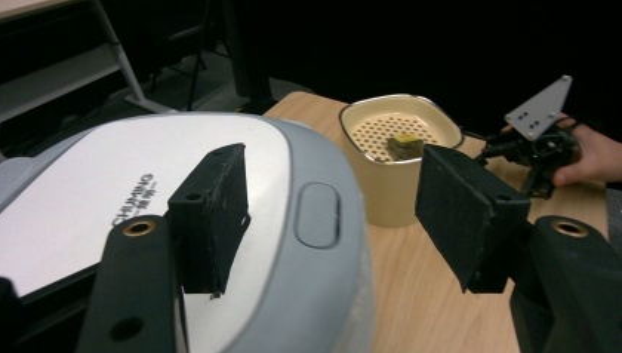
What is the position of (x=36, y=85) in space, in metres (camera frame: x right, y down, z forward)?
(-1.418, -0.470, 1.647)

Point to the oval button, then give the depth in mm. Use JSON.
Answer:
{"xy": [319, 214], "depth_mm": 157}

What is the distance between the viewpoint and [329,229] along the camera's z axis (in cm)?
15.2

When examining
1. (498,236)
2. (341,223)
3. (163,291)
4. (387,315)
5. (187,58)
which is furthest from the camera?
(187,58)

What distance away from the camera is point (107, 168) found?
0.188 m

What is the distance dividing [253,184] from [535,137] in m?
0.401

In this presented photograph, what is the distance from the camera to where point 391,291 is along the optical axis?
15.29 inches

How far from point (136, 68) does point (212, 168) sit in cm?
244.5

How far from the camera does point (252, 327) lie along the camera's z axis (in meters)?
0.120

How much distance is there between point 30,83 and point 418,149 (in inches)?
80.78

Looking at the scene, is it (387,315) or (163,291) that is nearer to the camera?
(163,291)

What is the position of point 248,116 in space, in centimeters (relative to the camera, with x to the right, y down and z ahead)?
(-4.4, -4.2, 22.4)

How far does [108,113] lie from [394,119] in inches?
83.13

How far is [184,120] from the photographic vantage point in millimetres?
222

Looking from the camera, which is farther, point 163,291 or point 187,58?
point 187,58

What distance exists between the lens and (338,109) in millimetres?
684

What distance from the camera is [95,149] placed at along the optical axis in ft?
0.659

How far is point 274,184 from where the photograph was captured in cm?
17.2
